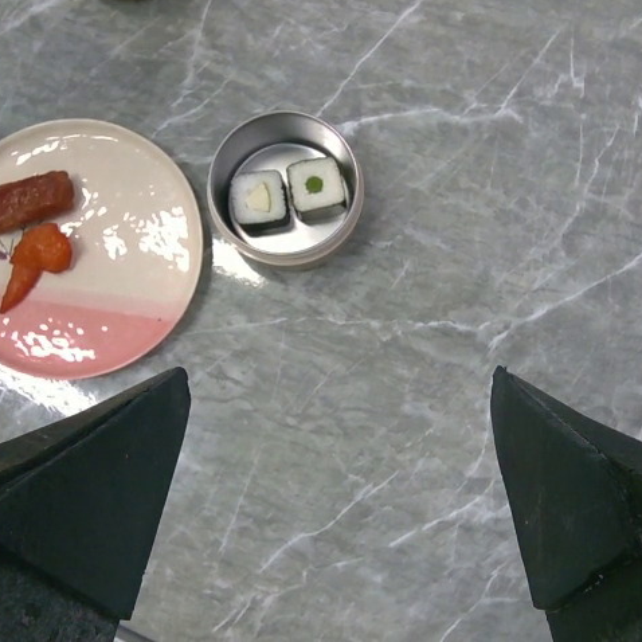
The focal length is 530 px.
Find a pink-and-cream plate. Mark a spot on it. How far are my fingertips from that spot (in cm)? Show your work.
Where the fingertips would meet: at (336, 382), depth ≈ 14.9 cm
Pink-and-cream plate: at (118, 285), depth ≈ 41.7 cm
Ahead = object depth − fingertip depth = 41.7 − 14.9 = 26.8 cm
Right of the fingertips ≈ -18.2 cm
Down from the fingertips ≈ -4.3 cm
Straight-line distance = √(ahead² + right² + down²) = √(26.8² + (-18.2)² + (-4.3)²) = 32.7 cm
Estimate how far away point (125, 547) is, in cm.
11.0
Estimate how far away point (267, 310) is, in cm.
42.8
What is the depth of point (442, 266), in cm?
43.8
